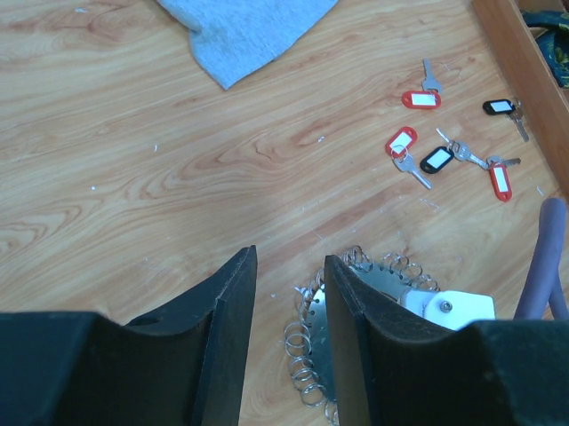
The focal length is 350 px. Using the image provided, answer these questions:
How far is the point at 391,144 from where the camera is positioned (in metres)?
0.386

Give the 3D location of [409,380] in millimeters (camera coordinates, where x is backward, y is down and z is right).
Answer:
(-50, 24, 17)

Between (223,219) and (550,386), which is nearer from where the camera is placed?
(550,386)

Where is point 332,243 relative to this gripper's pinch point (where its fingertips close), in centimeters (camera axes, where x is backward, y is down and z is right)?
(-19.2, 0.8, 4.3)

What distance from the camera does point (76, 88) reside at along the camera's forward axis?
31.8 centimetres

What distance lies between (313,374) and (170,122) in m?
0.268

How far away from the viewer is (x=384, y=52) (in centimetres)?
42.1

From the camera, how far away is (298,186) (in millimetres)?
348

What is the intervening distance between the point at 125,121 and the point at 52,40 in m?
0.105

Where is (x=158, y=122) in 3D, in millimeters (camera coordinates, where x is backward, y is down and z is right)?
(-329, -89, -125)

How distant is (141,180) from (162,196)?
23 mm

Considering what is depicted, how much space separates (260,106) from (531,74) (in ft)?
1.137

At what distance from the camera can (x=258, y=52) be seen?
0.359 m

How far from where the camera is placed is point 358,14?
0.427m

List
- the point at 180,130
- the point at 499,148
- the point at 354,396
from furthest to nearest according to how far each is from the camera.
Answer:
1. the point at 499,148
2. the point at 180,130
3. the point at 354,396

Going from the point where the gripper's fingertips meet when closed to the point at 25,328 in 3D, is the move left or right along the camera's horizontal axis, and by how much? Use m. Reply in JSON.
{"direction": "left", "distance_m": 0.025}

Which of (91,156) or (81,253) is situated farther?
(91,156)

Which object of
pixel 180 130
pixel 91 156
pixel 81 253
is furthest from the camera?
pixel 180 130

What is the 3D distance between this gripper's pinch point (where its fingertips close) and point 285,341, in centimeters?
18.2

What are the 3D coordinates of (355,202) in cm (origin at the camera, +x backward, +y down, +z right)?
(-35.9, -1.4, 6.7)

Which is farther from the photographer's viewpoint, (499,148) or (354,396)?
(499,148)

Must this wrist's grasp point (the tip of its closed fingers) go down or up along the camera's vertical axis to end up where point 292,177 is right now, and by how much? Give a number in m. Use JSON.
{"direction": "up", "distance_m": 0.057}

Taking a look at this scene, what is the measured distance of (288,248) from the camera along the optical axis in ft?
1.079

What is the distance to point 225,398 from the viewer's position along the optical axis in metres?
0.086

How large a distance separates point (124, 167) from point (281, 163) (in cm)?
14.5

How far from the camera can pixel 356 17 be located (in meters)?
0.425

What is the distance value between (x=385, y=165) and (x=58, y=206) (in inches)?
12.45
